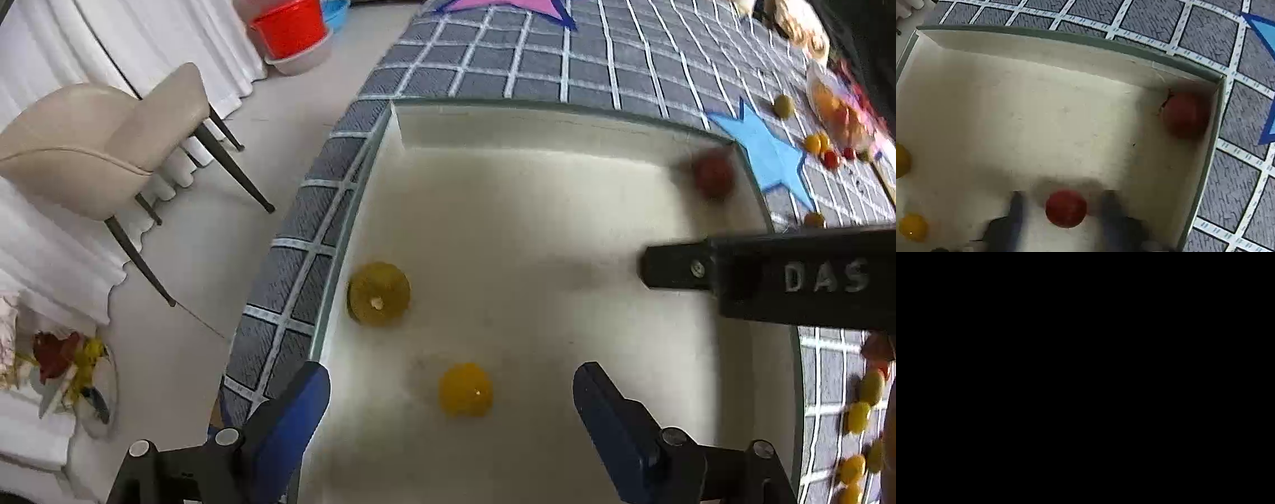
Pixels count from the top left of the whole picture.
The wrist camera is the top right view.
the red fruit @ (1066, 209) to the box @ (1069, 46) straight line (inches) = 3
